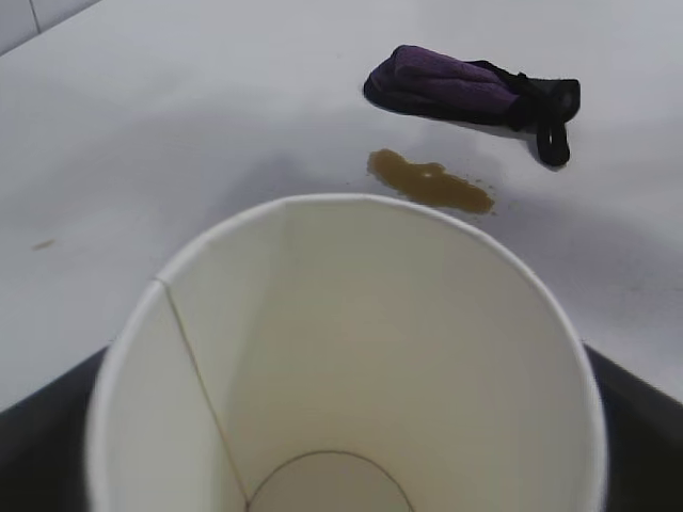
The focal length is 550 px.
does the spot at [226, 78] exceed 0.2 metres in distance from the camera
yep
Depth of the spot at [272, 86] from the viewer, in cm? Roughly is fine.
38 centimetres, roughly.
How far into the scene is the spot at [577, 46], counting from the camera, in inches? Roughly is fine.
Roughly 18 inches from the viewpoint.
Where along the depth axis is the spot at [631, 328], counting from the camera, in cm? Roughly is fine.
It's about 26 centimetres away.
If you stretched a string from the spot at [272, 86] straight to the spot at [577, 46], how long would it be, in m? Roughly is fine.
I'd say 0.25 metres.
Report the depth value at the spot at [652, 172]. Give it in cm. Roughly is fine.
That's 34 centimetres.
